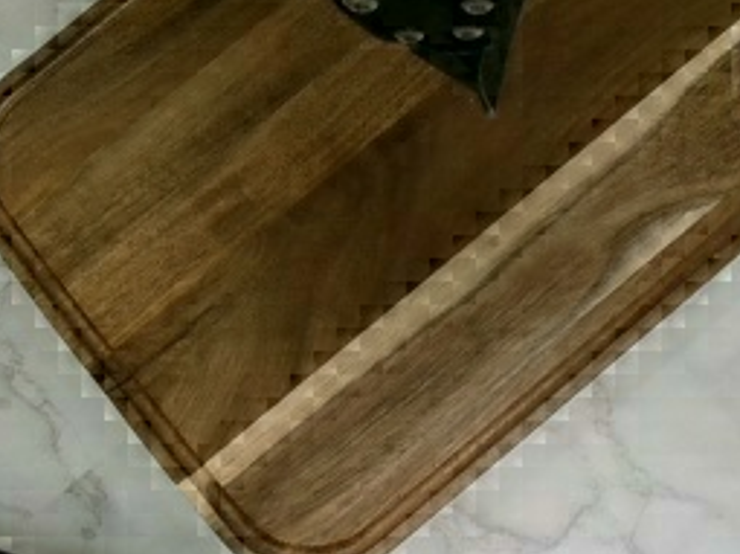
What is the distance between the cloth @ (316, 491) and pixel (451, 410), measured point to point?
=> no cloth in view
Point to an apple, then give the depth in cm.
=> no apple visible
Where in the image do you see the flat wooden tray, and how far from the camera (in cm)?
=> (378, 250), 44.4 centimeters
